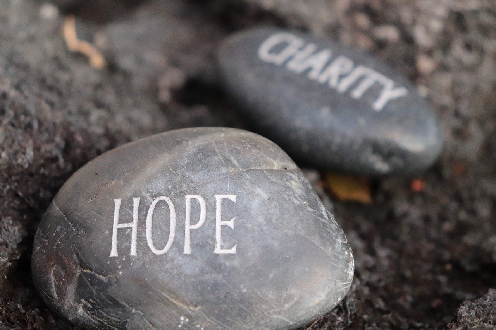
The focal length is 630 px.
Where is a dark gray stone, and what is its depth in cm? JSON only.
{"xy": [216, 261], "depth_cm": 13.5}
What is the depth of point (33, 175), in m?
0.16
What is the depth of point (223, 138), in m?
0.15
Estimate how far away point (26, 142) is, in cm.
16.1
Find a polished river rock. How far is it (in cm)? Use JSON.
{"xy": [329, 103], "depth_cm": 17.6}
